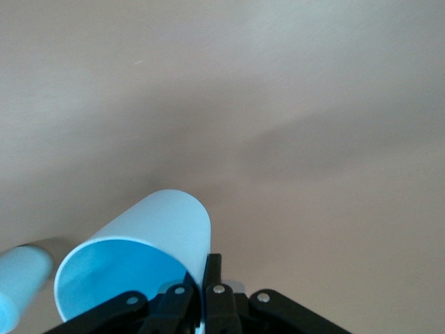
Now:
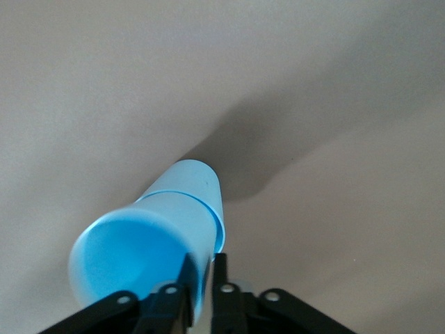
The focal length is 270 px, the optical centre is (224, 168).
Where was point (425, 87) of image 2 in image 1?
hidden
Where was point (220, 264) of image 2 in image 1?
on the gripper
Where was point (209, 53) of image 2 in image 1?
[60, 192]
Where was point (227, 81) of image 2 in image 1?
[68, 210]
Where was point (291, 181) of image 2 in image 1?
hidden
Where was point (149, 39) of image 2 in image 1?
[20, 170]
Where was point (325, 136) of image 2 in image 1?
hidden
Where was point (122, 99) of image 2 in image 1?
out of view
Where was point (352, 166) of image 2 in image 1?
hidden
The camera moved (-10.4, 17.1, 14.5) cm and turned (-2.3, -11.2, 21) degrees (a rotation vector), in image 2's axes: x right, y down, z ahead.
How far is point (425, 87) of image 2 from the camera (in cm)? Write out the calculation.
In image 1: hidden, so can't triangulate
Estimated depth ≈ 22.6 cm
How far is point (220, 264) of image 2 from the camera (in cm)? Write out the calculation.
In image 1: it moves with the camera, so can't triangulate
Estimated depth ≈ 14.3 cm
